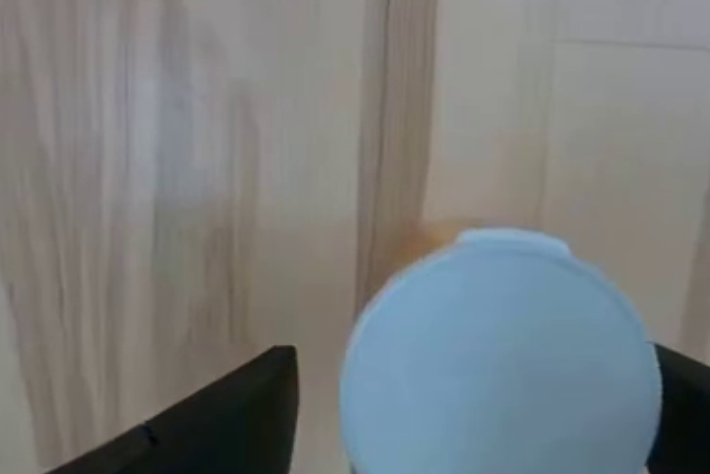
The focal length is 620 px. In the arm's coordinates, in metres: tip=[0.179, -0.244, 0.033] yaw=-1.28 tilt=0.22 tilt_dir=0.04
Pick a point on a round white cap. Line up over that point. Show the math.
Round white cap: pixel (499, 386)
Going straight down, the gripper lands at: (462, 373)
Offset right in the image ≈ 0.002 m
Offset up in the image ≈ 0.006 m (measured in the arm's xy plane; from this camera angle, the point appears below the landing spot)
Image right, in the arm's axes = (cos(yaw), sin(yaw)) = (cos(-1.28), sin(-1.28)) = (0.287, -0.958)
Image up, in the arm's axes = (-sin(yaw), cos(yaw)) = (0.958, 0.287)
Move = offset right * image right + offset up * image up = 0.002 * (0.287, -0.958) + 0.006 * (0.958, 0.287) = (0.006, 0.000) m
Goal = tip + move = (0.179, -0.244) + (0.006, 0.000) = (0.185, -0.244) m
Length of the move = sqrt(0.006^2 + 0.000^2) = 0.006 m
Lined up before the move (within 0.02 m)? 0.006 < 0.02, so yes
